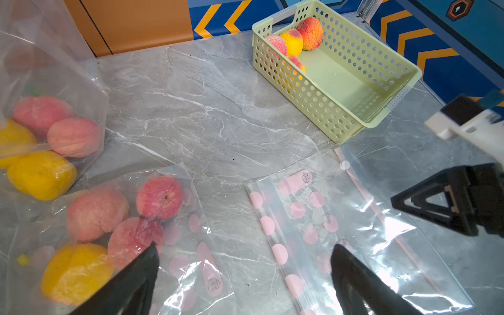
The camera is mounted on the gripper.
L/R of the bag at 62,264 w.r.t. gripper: Left.
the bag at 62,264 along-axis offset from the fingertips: 6 cm.
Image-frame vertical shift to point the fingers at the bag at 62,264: Down.
